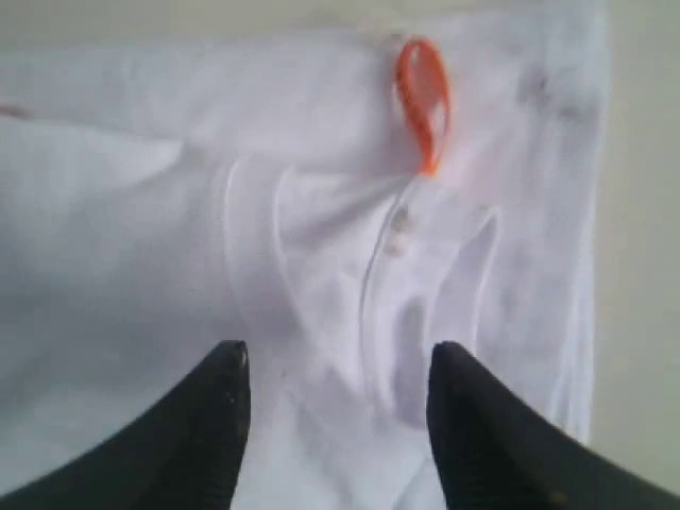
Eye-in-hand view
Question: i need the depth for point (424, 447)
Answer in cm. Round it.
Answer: 19 centimeters

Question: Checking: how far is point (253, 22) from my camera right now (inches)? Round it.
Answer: 9 inches

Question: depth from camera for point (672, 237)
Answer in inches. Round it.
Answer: 7 inches

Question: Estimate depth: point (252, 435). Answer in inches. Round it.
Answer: 8 inches

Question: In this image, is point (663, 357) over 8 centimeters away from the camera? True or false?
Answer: true

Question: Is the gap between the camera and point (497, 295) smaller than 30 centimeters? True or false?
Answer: true

